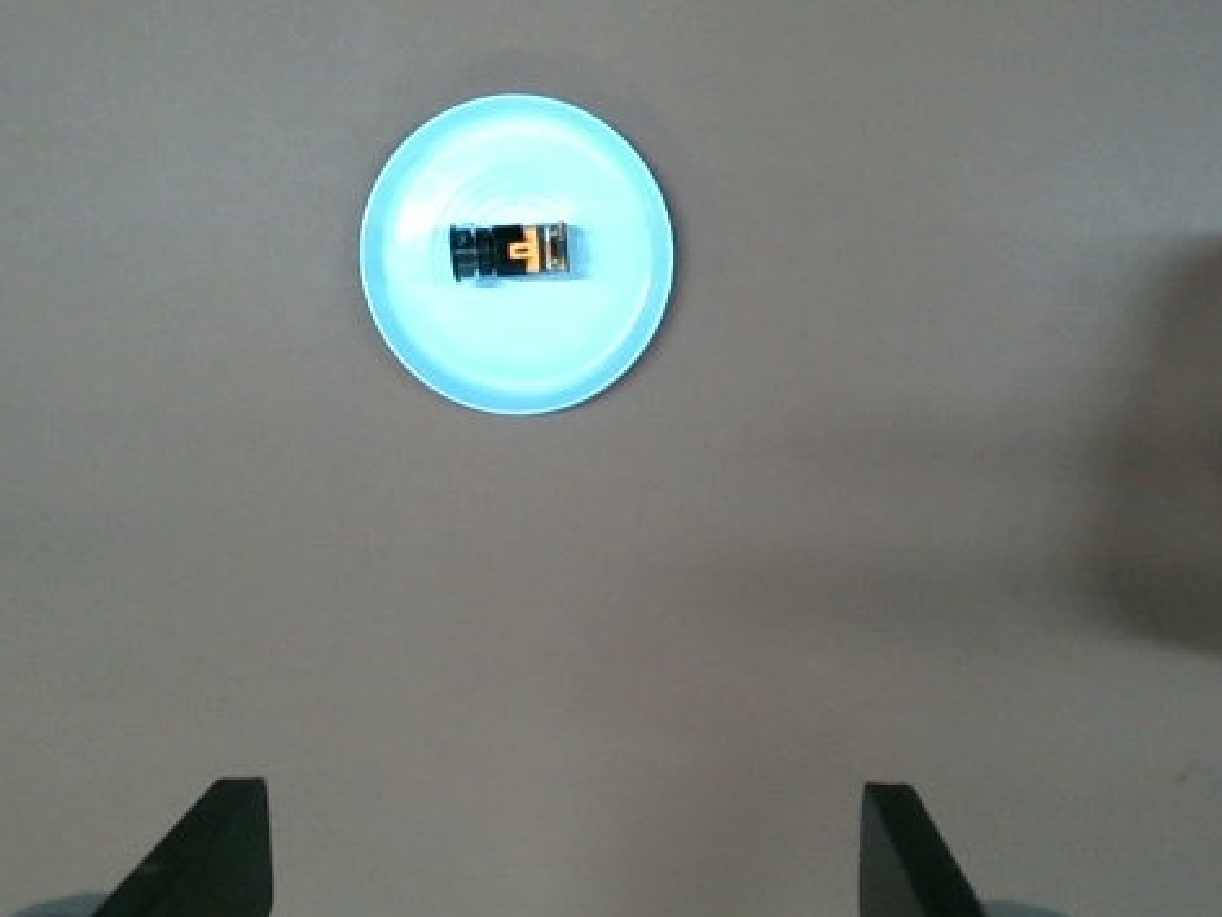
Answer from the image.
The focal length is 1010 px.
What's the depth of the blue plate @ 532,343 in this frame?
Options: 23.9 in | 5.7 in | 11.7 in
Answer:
23.9 in
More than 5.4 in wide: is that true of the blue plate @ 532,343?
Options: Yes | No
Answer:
Yes
